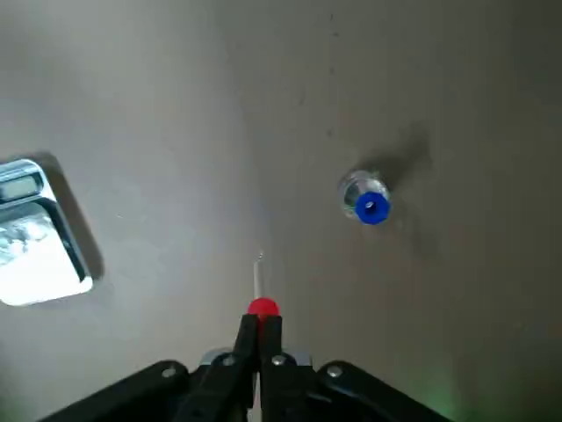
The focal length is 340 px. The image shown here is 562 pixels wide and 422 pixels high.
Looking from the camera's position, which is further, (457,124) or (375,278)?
(375,278)

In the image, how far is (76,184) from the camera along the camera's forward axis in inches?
19.02

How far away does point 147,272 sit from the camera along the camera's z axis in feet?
1.695

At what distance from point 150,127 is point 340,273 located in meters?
0.336

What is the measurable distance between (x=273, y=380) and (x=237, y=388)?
1.2 centimetres

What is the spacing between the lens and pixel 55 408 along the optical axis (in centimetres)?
60.2

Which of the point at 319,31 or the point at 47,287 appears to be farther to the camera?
the point at 47,287

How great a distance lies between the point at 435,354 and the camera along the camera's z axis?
53.3cm

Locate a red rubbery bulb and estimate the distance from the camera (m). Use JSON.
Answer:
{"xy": [263, 307], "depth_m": 0.164}

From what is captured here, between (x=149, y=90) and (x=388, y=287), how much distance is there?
0.433 m

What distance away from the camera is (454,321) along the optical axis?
51.5cm

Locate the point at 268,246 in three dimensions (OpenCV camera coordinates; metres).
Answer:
(-0.020, 0.050, 0.496)

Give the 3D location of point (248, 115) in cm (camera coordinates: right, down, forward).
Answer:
(-4.5, -12.7, 44.6)

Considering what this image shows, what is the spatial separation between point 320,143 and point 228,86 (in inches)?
5.52

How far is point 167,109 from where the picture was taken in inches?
17.66

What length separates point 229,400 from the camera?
9.0 centimetres

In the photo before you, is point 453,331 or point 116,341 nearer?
point 453,331

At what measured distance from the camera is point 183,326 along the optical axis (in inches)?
21.29
